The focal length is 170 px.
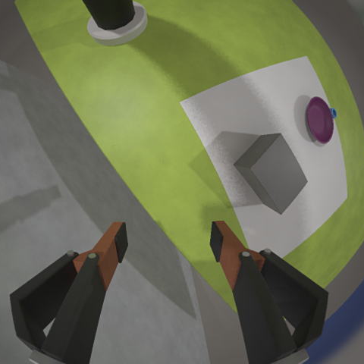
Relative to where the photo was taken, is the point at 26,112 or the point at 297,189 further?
the point at 26,112

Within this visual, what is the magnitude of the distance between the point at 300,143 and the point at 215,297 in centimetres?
132.3

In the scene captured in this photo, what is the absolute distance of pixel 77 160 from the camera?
49.0cm

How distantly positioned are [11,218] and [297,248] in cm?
51.6

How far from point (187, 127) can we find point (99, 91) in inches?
5.09

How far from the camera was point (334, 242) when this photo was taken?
28.9cm

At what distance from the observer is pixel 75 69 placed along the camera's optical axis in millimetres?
172

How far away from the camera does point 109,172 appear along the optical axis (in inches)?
27.68

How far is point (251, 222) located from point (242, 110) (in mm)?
165

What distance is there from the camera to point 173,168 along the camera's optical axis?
21.5 cm

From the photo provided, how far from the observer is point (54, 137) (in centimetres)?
41.4

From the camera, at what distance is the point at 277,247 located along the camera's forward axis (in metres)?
0.260

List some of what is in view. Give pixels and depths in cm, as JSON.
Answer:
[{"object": "block", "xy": [272, 171], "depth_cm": 17.9}, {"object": "bowl", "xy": [320, 120], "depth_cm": 22.1}]

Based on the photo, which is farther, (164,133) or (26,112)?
(26,112)

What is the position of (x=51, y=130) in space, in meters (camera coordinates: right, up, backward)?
(-0.418, 0.169, -0.416)

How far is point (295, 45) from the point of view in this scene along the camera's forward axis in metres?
0.195

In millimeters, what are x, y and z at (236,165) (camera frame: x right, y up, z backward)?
(71, 21, -212)

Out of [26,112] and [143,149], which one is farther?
[26,112]
